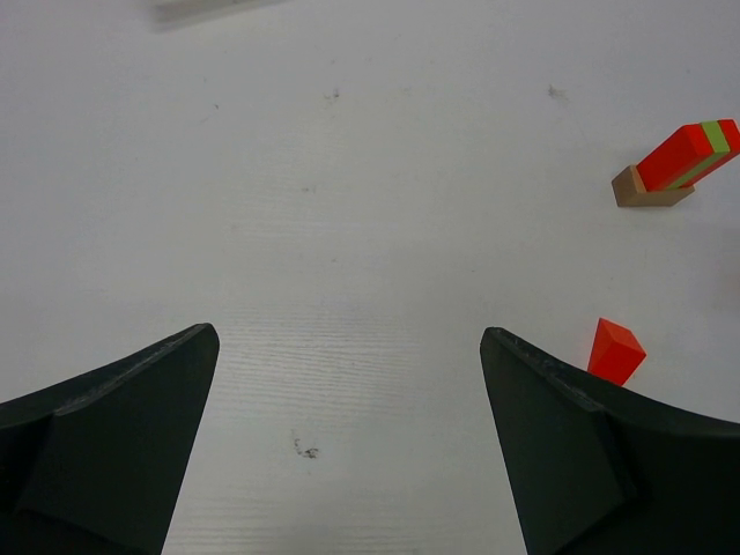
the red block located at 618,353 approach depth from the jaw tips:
7.6 centimeters
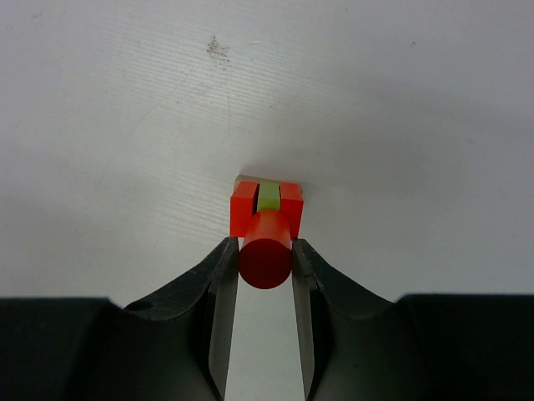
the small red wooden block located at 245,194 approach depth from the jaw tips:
4.8 centimeters
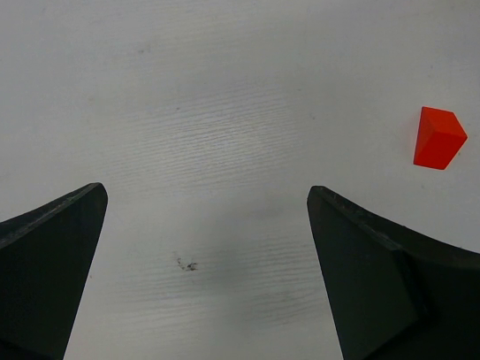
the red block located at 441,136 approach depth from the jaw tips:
9.0 centimeters
